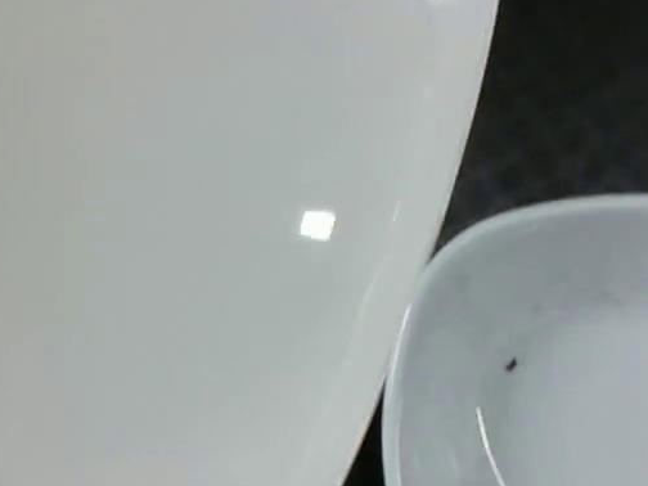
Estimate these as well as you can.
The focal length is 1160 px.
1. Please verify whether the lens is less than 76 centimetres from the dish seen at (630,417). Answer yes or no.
yes
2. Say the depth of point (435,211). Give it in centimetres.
32.2
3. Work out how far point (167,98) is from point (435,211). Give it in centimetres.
8.7
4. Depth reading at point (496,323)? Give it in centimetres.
32.1
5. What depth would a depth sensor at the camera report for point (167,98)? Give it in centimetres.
34.7
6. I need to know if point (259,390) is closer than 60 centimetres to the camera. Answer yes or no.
yes
